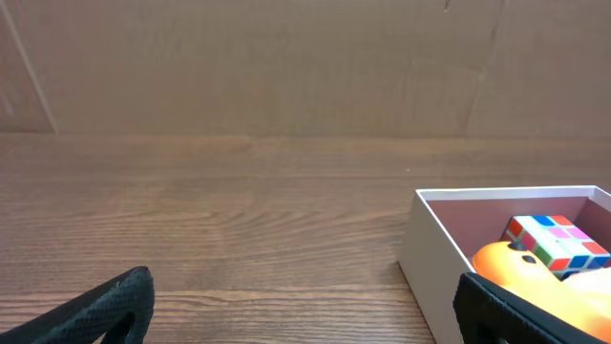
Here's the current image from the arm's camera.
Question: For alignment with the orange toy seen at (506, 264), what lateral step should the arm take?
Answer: 16.1 centimeters to the right

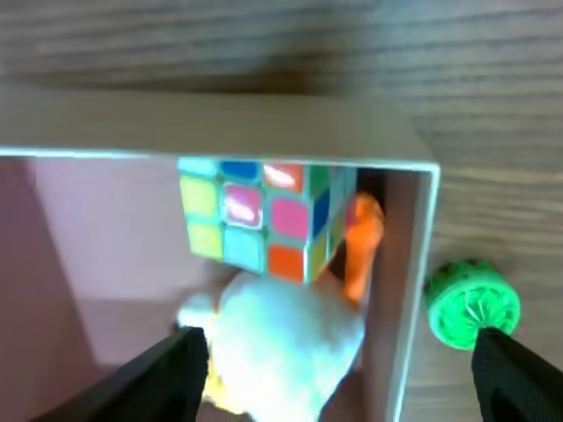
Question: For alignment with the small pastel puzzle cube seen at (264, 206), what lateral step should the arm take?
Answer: 2.6 centimeters to the left

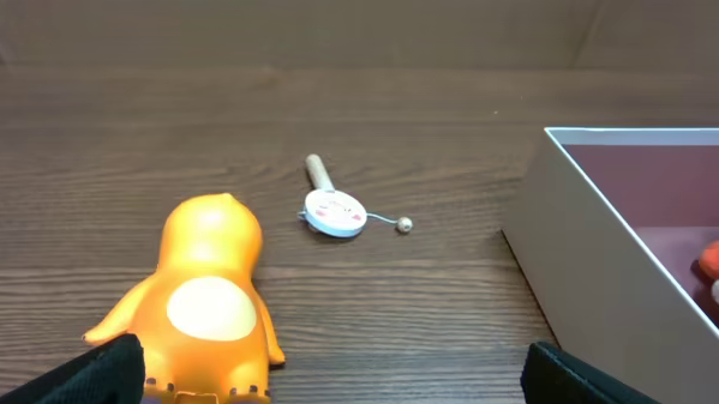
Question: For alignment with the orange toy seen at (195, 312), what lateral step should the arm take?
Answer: 6.0 centimeters to the left

